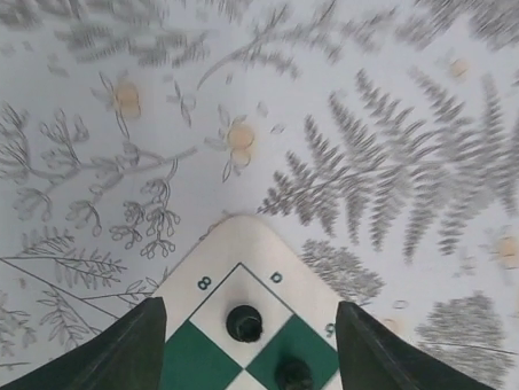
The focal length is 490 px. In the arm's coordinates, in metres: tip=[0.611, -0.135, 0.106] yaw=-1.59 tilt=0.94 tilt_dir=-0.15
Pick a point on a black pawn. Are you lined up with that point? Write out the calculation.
Black pawn: pixel (242, 324)
Going straight down, the gripper lands at: (222, 298)
Gap right in the image ≈ 0.009 m
Gap up in the image ≈ -0.012 m
Image right, in the arm's axes = (cos(yaw), sin(yaw)) = (cos(-1.59), sin(-1.59)) = (-0.019, -1.000)
Image up, in the arm's axes = (-sin(yaw), cos(yaw)) = (1.000, -0.019)
Move = gap right × image right + gap up × image up = 0.009 × (-0.019, -1.000) + (-0.012) × (1.000, -0.019) = (-0.012, -0.009) m
Target = tip + move = (0.611, -0.135) + (-0.012, -0.009) = (0.599, -0.144) m
Length of the move = √((-0.012)² + (-0.009)²) = 0.015 m
Lined up (within 0.02 m)? 0.015 < 0.02, so yes
